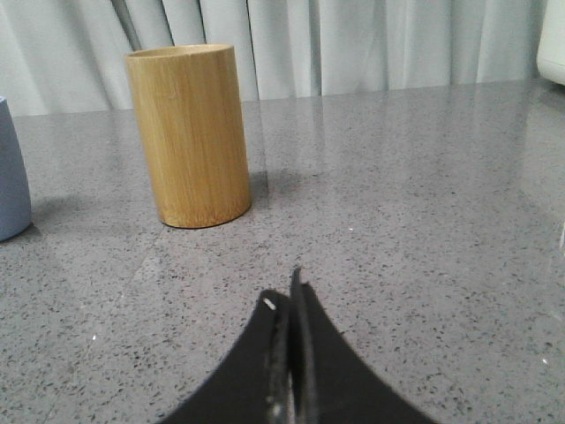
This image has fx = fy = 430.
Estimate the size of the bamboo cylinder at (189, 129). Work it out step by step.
Real size ≈ 14.8 cm
Endpoints: (178, 46), (202, 226)
Size in pixels = sqrt((202 - 178)^2 + (226 - 46)^2) = 182 px
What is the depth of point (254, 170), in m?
0.450
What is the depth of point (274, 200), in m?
0.380
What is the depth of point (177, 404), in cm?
19.5
